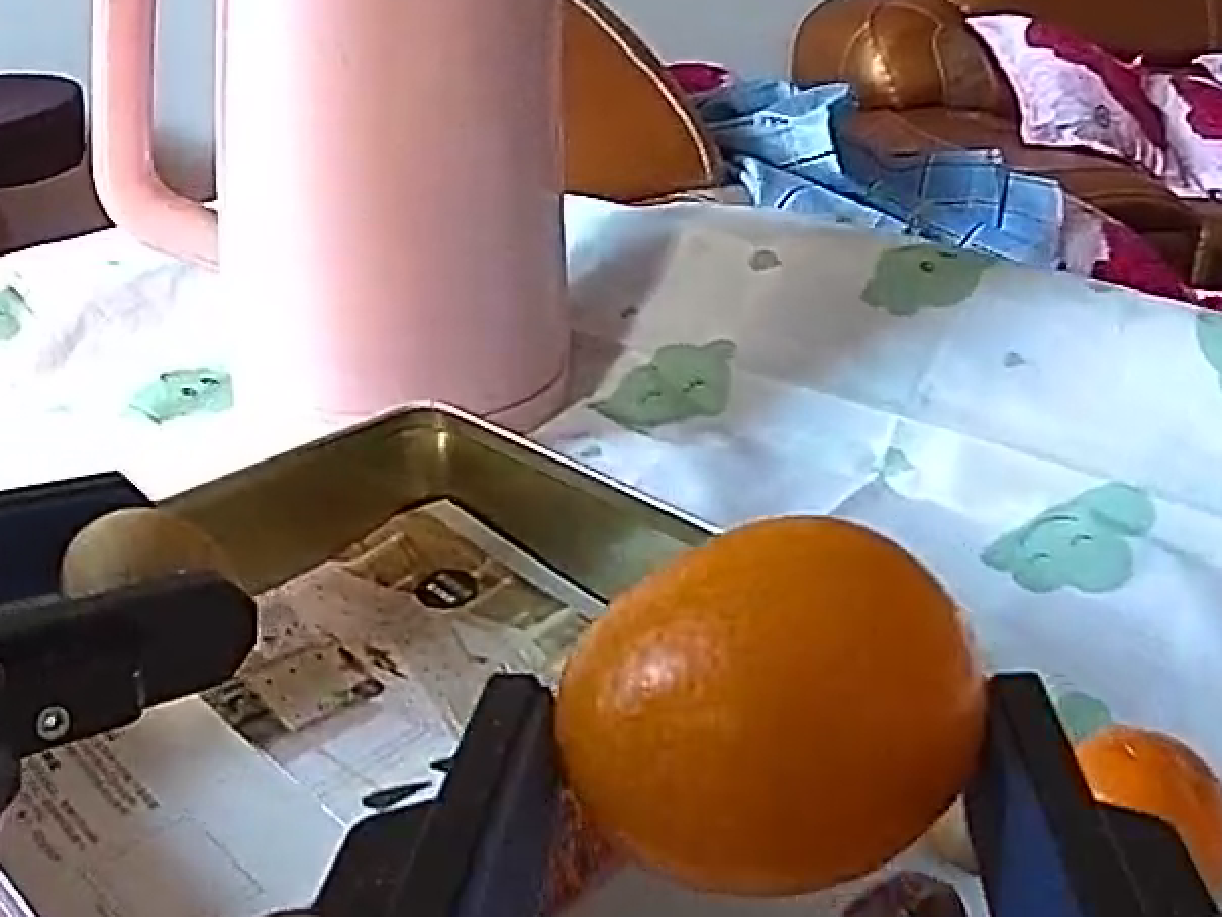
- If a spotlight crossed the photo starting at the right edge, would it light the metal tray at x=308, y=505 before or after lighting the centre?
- After
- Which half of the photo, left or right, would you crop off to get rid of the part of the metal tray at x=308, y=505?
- Left
